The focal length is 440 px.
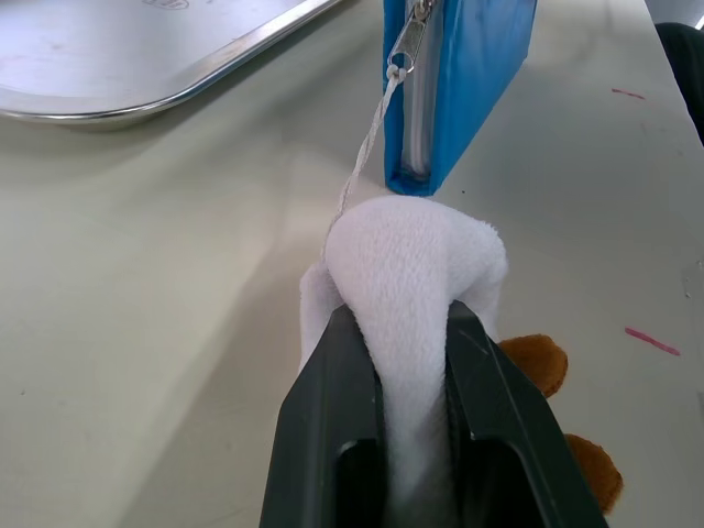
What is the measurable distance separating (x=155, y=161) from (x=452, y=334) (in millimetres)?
116

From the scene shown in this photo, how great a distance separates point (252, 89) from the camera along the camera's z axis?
0.18m

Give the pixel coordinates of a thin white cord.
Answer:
[364,150]

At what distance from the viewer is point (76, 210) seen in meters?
0.12

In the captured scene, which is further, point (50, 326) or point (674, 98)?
point (674, 98)

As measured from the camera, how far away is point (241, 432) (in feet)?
0.30

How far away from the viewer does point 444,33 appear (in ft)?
0.40

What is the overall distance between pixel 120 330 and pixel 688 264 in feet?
0.59

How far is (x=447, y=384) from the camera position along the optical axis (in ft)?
0.21

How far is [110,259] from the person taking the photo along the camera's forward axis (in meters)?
0.11

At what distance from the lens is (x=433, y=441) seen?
0.06 meters

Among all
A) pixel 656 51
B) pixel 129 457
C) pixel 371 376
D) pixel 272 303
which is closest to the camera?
pixel 371 376

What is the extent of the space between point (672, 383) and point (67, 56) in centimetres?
24.0

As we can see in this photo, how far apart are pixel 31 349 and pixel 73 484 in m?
0.03

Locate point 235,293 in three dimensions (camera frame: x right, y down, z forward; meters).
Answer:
(-0.030, 0.008, 0.112)

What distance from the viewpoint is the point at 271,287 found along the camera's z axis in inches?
4.54

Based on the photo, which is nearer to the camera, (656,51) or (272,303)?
(272,303)

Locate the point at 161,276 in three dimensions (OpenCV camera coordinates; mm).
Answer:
(-50, 4, 112)
